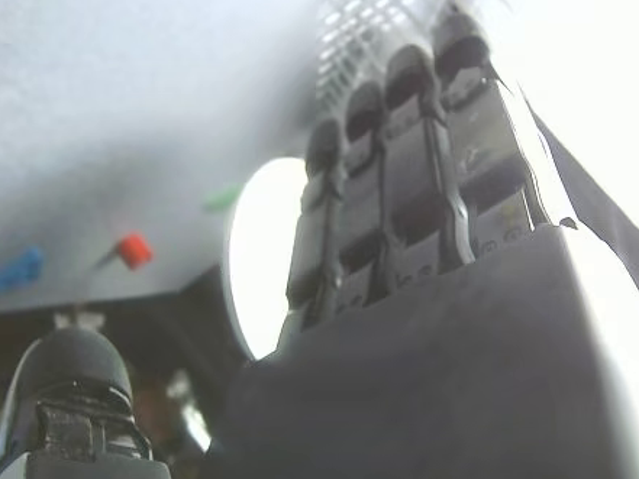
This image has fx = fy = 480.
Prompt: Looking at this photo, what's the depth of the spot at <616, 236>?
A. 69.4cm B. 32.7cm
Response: A

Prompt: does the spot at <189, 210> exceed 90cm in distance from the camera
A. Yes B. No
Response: B

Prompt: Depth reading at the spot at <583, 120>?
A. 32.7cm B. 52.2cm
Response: B

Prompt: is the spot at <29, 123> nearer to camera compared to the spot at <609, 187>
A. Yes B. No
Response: A

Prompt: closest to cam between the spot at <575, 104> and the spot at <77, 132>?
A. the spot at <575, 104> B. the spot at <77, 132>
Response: B

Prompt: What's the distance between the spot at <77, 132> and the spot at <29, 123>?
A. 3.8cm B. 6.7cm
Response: A

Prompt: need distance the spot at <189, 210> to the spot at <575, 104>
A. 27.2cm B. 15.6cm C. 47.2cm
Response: C

